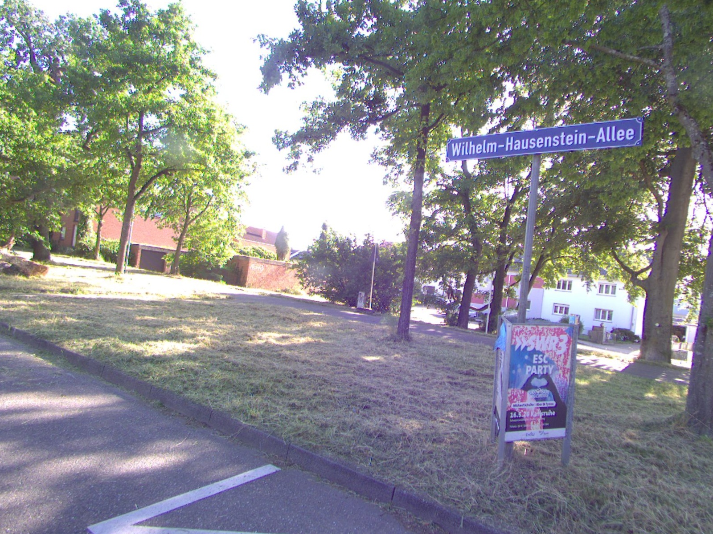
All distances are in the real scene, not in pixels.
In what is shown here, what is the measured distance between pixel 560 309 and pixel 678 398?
4438 cm

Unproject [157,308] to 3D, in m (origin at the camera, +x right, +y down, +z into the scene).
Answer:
(-5.03, 1.01, 11.24)

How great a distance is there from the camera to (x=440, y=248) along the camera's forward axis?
2683cm

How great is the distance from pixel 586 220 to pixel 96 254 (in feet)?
112

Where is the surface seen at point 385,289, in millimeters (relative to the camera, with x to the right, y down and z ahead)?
(1760, 1290, 26587)

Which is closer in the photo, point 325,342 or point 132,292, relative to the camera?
point 325,342

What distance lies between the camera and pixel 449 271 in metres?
21.5

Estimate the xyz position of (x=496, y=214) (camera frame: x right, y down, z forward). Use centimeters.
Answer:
(970, -348, 3026)

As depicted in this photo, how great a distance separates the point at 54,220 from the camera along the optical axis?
67.1 feet

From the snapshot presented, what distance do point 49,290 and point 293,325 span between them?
7.09 meters

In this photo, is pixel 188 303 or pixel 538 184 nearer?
pixel 538 184

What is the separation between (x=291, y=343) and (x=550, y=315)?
4768cm

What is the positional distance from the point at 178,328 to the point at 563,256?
21.6m

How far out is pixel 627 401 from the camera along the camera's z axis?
663cm

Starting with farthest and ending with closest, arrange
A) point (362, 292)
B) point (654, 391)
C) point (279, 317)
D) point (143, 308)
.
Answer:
point (362, 292), point (279, 317), point (143, 308), point (654, 391)

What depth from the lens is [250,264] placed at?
102ft

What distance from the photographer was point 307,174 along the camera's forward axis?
467 inches

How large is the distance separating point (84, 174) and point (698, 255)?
26.7 meters

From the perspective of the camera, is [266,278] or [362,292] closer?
[362,292]

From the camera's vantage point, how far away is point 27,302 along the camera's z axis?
924 cm

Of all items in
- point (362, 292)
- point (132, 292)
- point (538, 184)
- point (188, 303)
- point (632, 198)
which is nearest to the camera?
point (538, 184)

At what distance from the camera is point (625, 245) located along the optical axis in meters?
19.5

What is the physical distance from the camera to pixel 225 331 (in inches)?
326
